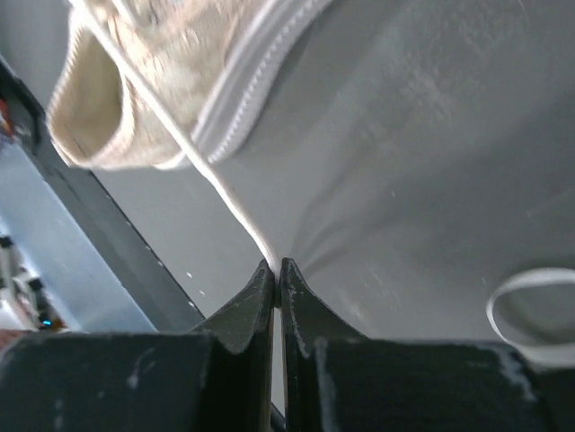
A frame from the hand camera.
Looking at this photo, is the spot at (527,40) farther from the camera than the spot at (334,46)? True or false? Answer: False
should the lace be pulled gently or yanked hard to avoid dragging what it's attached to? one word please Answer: gently
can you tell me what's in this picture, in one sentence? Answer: a dark gripper is pinching a white lace that leads up to a beige shoe with a pale sole, lying on a grey surface.
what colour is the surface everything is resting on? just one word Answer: grey
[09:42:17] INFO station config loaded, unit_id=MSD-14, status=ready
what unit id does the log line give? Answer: the unit id in the log is MSD-14.
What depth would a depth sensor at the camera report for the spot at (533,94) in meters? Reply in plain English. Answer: From where the picture was taken, the spot at (533,94) is about 0.125 m away.
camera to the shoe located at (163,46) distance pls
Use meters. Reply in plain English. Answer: In this image, the depth of the shoe located at (163,46) is roughly 0.130 m.
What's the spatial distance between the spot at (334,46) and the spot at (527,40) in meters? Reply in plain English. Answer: The direct distance between the spot at (334,46) and the spot at (527,40) works out to 0.076 m.
